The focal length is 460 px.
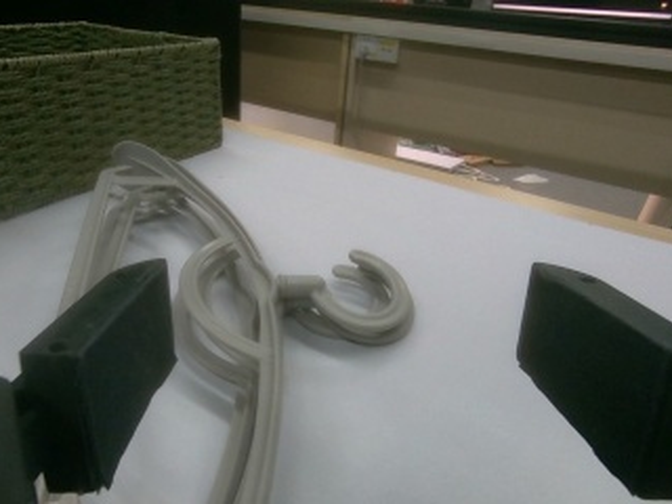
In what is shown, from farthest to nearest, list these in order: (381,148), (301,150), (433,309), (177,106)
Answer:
(381,148) → (301,150) → (177,106) → (433,309)

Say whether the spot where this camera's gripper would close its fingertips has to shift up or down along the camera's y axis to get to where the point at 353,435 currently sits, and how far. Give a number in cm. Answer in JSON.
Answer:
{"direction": "down", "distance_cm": 7.6}

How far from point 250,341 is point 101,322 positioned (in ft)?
0.560

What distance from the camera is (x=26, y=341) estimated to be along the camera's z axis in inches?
9.43

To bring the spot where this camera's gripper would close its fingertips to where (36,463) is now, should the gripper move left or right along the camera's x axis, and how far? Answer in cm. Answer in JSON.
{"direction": "left", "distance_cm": 4.5}

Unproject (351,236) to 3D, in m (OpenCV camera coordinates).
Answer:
(0.012, -0.013, 0.372)

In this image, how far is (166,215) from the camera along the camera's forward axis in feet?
1.233

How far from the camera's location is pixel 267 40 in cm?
187.2

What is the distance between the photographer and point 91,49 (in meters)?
0.597

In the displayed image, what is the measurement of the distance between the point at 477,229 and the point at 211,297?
0.236 metres

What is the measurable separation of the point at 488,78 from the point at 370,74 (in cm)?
43.0

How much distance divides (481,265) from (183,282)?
21.8 centimetres

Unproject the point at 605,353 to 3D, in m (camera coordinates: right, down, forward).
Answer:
(0.045, 0.017, 0.080)

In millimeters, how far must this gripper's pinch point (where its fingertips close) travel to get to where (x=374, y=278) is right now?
192

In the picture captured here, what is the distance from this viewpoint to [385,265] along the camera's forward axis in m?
0.302

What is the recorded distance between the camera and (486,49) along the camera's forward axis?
4.918ft

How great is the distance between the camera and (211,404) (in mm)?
216

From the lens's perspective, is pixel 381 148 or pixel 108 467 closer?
pixel 108 467

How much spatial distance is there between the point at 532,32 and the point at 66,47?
1.304m

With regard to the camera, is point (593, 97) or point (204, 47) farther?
point (593, 97)

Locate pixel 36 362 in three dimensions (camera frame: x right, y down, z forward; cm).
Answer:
(-4.3, 1.6, 6.2)

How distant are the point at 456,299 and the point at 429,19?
147.0cm

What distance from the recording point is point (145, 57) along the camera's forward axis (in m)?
0.416

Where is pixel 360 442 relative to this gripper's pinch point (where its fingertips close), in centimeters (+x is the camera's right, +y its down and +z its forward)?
(1.0, 7.7, 9.4)

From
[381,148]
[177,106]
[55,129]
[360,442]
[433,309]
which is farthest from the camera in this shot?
[381,148]

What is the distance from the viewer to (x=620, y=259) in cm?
37.4

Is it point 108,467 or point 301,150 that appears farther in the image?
point 301,150
